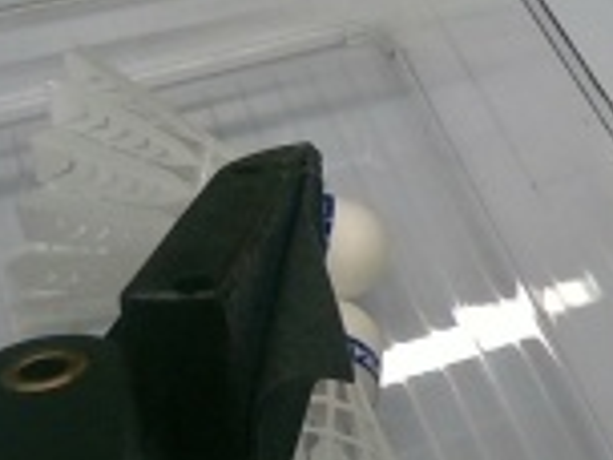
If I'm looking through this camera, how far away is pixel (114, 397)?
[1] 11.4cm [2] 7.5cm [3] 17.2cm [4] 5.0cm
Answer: [2]
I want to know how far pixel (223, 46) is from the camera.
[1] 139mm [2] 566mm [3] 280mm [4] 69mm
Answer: [3]
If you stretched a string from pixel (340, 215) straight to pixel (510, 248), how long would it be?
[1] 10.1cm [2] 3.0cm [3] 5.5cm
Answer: [3]
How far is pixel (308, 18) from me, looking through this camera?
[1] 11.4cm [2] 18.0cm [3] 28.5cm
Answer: [3]
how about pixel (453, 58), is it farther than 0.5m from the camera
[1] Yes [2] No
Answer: [2]
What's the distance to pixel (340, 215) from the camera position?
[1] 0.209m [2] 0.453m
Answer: [1]
